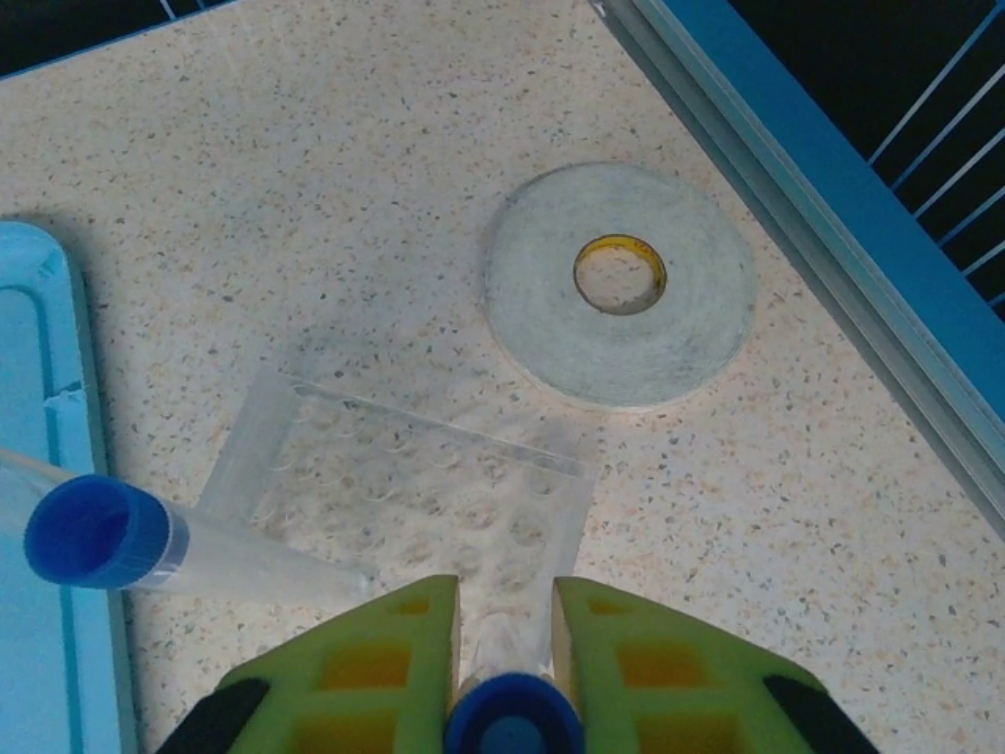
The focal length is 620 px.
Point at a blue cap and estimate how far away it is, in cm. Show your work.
Pixel: (511, 713)
Edges: (453, 713), (575, 713)
Size in pixels = 575 - 453 = 122 px
Actual size ≈ 1.2 cm
Depth = focal length · actual size / size in pixels = 620 · 1.2 / 122 = 6.1 cm
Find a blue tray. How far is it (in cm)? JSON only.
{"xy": [65, 660], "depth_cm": 22.3}
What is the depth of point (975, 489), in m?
0.252
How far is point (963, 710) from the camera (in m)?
0.222
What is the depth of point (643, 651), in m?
0.070
